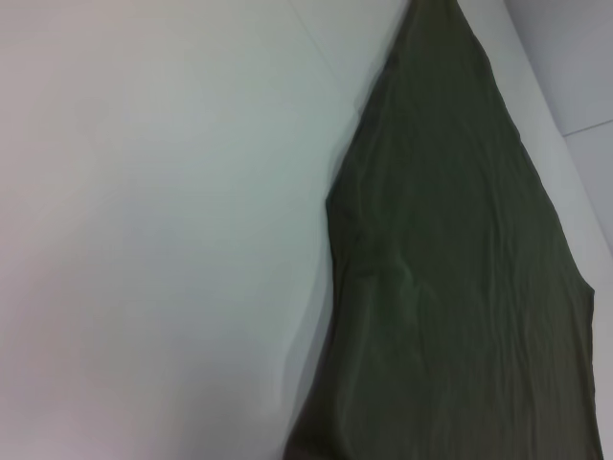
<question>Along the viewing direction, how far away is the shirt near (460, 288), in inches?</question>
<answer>Roughly 16.5 inches</answer>
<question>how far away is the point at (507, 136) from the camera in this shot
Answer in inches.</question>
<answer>Roughly 25.2 inches</answer>
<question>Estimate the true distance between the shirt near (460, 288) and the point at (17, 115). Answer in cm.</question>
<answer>Roughly 32.5 centimeters</answer>
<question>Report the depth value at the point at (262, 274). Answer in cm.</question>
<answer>Roughly 24.4 centimeters</answer>
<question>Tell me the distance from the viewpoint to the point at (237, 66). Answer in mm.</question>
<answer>Roughly 266 millimeters</answer>
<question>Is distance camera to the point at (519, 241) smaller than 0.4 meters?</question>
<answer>No</answer>
